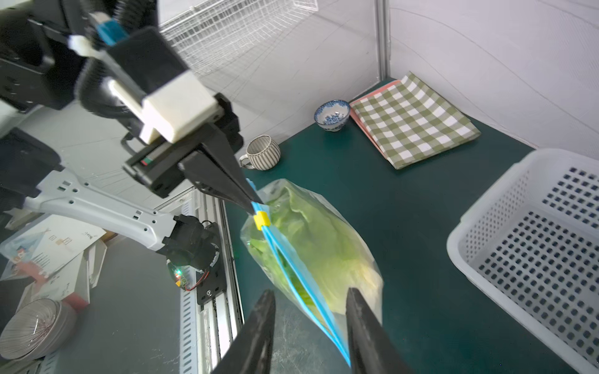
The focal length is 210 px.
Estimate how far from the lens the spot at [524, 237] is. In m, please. 0.379 metres
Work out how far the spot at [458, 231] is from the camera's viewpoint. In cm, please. 32.5 centimetres
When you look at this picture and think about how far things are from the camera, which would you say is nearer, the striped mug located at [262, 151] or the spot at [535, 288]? the spot at [535, 288]
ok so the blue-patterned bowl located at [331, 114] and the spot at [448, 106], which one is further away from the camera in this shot the blue-patterned bowl located at [331, 114]
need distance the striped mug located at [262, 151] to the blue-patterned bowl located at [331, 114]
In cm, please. 26.7 centimetres
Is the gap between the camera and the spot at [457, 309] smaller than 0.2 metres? no
